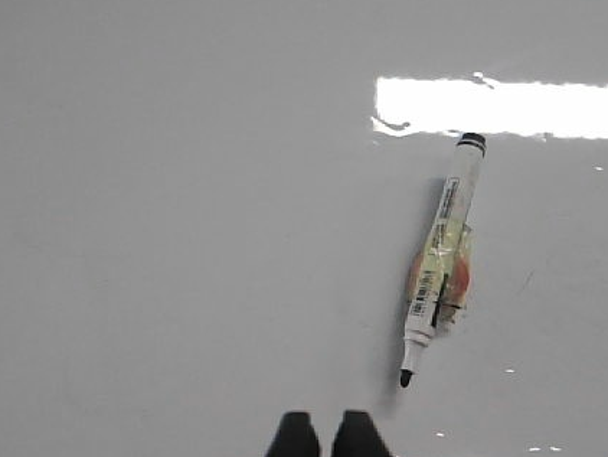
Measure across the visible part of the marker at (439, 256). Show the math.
Physical size: about 13.7 cm
Edge pixels: (400, 384), (477, 135)
Size in the image = sqrt((477 - 400)^2 + (384 - 135)^2) = 261 px
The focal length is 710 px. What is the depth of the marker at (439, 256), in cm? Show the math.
Distance = focal length * physical size / size in the image = 710 * 13.7 / 261 = 37.3 cm
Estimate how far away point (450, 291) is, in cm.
34.9
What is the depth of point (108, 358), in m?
0.344
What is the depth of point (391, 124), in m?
0.398
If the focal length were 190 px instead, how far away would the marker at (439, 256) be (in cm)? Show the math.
Distance = focal length * physical size / size in the image = 190 * 13.7 / 261 = 10.0 cm
